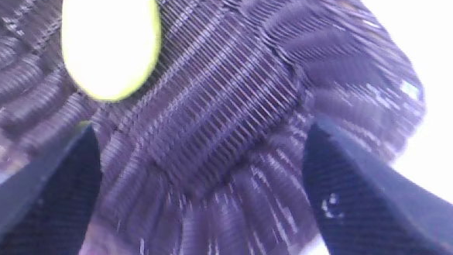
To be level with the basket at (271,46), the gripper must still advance 16.0 centimetres.
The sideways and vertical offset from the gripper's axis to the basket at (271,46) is 5.3 centimetres right and 2.4 centimetres down.
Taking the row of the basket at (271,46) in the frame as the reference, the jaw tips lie below it.
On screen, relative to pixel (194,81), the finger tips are lower.
